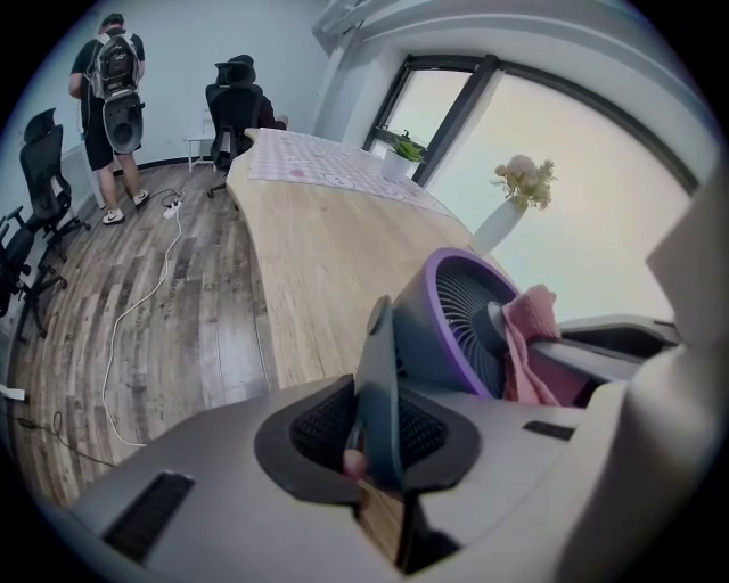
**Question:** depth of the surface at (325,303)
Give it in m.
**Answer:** 0.163 meters

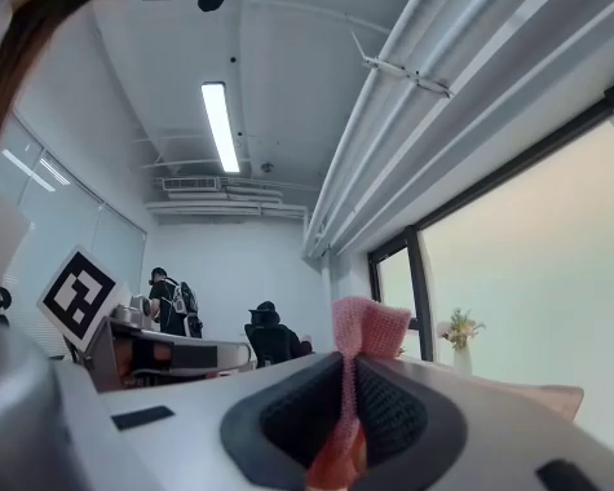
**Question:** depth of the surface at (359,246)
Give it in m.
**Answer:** 2.234 meters

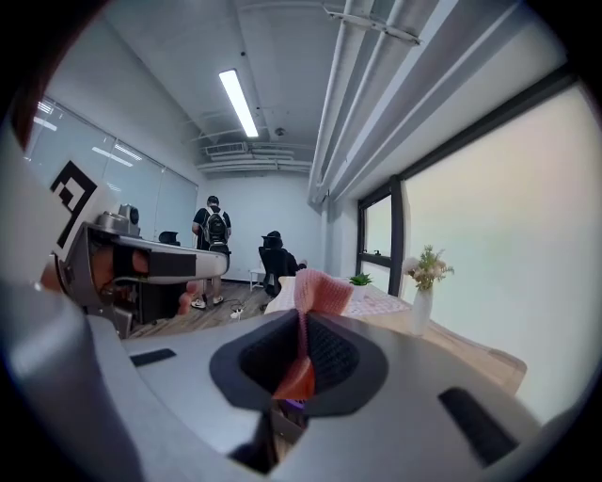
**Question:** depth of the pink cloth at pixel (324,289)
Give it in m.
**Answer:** 0.112 meters

